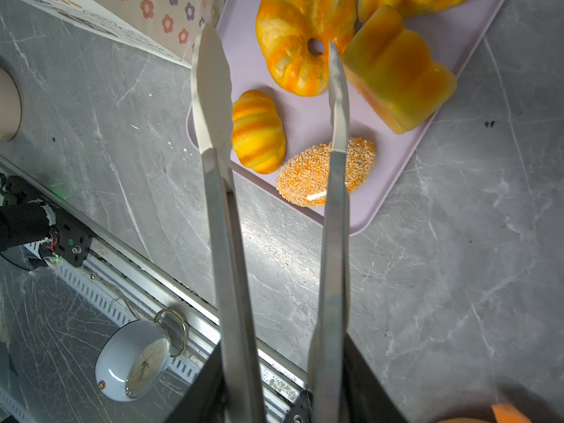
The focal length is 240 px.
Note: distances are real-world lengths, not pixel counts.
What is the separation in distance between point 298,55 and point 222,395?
27.0 cm

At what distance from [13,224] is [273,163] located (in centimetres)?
41.9

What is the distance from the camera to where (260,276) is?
0.34 metres

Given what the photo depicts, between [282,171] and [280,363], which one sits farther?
[280,363]

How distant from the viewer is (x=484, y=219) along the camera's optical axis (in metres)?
0.26

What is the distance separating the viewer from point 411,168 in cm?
26.7

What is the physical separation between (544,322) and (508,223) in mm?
109

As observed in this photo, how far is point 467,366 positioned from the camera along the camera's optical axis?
285mm

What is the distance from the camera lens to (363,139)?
249mm

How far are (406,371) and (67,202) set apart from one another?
0.58 metres

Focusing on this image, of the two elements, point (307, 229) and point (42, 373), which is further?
point (42, 373)

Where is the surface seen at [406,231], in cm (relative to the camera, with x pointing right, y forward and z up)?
(14.7, 27.9, -2.2)

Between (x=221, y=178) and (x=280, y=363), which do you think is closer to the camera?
(x=221, y=178)

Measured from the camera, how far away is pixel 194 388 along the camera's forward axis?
6.4 cm

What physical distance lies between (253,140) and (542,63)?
0.956 feet

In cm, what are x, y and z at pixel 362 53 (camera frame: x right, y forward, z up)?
(6.9, 20.0, 12.7)

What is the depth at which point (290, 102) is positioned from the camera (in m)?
0.29

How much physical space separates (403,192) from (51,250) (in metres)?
0.58

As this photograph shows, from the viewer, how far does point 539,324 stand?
0.845ft

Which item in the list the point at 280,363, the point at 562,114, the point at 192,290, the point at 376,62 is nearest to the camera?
the point at 376,62

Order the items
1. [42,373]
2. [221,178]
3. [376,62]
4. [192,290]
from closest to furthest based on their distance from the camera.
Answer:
1. [221,178]
2. [376,62]
3. [192,290]
4. [42,373]

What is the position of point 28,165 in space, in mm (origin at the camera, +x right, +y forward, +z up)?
(-461, 433, 78)

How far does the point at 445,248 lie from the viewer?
0.888 feet
